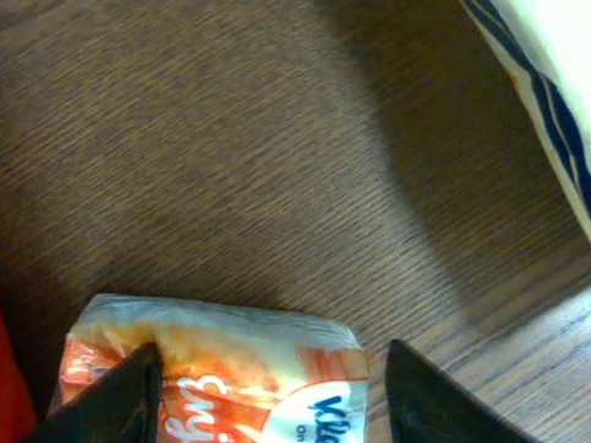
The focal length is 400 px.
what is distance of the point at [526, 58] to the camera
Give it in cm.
9.2 cm.
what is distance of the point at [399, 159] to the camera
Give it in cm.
11.9 cm.
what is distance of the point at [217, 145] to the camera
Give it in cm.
11.0 cm.
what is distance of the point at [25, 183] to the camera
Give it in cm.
10.3 cm.
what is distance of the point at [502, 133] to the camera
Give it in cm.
12.3 cm.
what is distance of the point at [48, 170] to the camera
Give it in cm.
10.3 cm.
